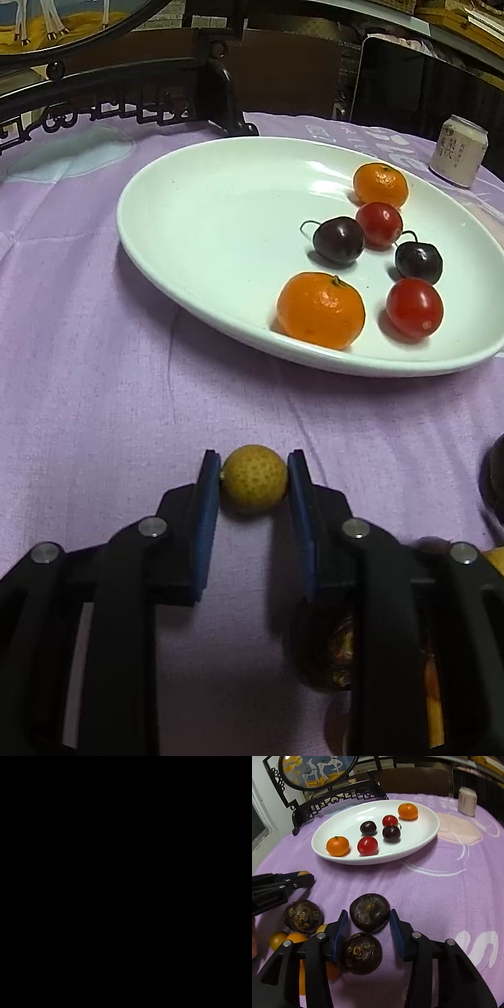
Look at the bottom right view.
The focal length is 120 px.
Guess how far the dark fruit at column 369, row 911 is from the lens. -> 11.4 cm
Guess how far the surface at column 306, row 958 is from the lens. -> 5.0 cm
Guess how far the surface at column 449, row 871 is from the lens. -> 14.9 cm
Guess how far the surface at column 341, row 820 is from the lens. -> 27.4 cm
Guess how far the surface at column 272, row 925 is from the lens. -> 13.8 cm
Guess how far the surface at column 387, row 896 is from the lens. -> 14.3 cm
